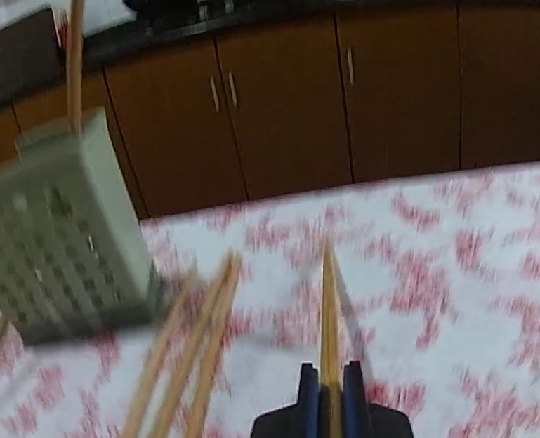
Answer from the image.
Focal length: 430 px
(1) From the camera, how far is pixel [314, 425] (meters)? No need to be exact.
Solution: 0.1m
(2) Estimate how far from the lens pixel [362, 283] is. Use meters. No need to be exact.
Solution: 0.3m
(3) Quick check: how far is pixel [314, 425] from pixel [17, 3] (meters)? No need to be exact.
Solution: 2.3m
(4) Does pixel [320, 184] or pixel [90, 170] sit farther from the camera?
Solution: Pixel [320, 184]
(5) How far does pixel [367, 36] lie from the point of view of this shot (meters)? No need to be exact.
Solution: 1.3m
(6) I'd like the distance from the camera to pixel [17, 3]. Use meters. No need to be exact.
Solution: 1.6m
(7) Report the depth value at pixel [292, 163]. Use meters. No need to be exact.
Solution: 1.5m
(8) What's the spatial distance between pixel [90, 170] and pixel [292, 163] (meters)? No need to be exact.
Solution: 1.3m
